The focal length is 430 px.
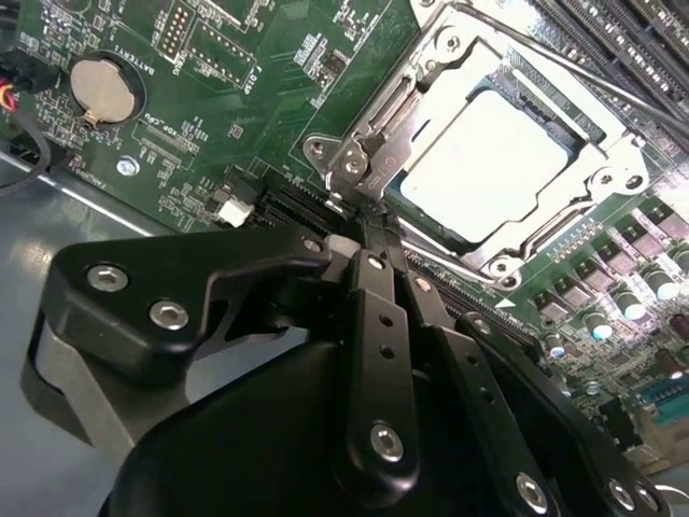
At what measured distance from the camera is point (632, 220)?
6.05 inches

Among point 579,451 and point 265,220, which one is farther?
point 265,220

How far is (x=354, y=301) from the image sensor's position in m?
0.096

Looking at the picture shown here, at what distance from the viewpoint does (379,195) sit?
147mm

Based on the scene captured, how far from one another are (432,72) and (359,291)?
70 millimetres

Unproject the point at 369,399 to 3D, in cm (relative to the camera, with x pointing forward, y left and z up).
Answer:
(6.9, -0.4, -2.3)

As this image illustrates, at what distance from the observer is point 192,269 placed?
82 millimetres

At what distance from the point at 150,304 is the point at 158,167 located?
0.099 m

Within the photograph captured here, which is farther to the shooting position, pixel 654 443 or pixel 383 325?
pixel 654 443

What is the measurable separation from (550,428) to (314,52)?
0.118 meters

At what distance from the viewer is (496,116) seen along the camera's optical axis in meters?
0.128

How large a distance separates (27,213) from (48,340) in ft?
0.309

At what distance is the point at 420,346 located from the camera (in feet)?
0.341

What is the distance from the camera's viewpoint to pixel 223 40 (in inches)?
5.05

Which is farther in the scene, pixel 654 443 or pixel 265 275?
pixel 654 443

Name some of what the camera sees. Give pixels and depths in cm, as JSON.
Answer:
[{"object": "green motherboard", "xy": [270, 97], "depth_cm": 13.7}, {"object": "round coin battery", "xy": [102, 88], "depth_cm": 13.3}, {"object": "silvery cpu cover", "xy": [377, 162], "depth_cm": 14.0}]

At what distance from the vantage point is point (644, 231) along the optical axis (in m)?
0.154

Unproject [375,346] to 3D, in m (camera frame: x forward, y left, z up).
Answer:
(0.082, -0.006, -0.017)
